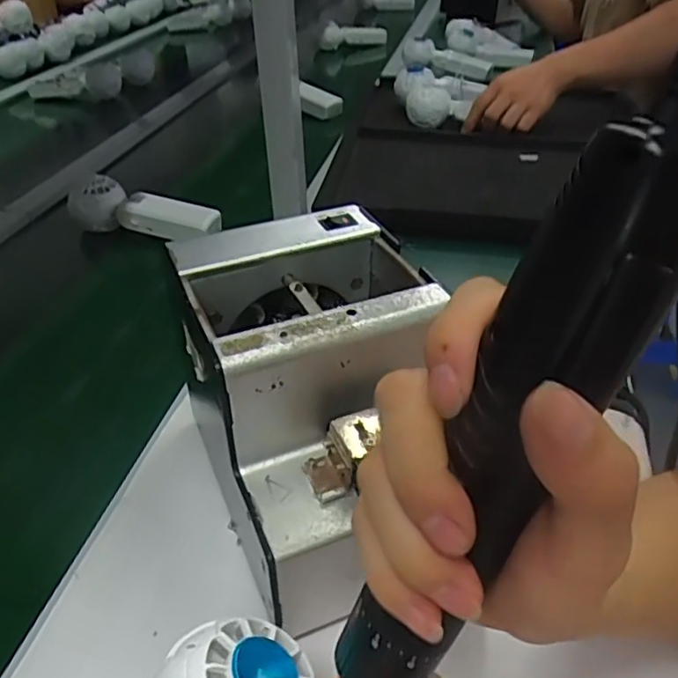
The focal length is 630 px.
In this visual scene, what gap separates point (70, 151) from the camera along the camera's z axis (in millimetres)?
1488

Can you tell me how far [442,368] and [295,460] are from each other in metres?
0.155

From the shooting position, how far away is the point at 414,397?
0.185 metres

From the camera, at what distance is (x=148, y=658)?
1.046 ft

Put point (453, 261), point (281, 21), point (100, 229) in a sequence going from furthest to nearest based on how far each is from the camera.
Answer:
point (100, 229)
point (453, 261)
point (281, 21)

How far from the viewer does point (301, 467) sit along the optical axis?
1.026 ft

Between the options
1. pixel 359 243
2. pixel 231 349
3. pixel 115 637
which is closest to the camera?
pixel 231 349

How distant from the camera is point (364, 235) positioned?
1.223ft

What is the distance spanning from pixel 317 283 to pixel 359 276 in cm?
2.8

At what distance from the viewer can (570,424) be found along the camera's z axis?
14.9 centimetres

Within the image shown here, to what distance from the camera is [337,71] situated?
174.1 cm

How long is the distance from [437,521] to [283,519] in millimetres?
131

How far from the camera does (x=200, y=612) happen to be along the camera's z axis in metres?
0.341

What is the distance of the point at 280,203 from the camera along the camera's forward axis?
65.8 cm

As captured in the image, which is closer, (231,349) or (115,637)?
(231,349)

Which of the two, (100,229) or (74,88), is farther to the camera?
(74,88)

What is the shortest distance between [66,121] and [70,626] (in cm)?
130.6

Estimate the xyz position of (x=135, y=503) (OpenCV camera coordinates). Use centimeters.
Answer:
(-12.6, 10.2, 38.9)

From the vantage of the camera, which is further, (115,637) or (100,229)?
(100,229)

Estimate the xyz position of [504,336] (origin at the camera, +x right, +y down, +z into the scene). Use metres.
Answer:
(0.045, -0.001, 0.172)

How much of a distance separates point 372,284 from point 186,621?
0.715 feet

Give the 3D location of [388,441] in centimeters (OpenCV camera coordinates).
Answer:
(1.5, 3.0, 18.4)

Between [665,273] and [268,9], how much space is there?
1.668ft
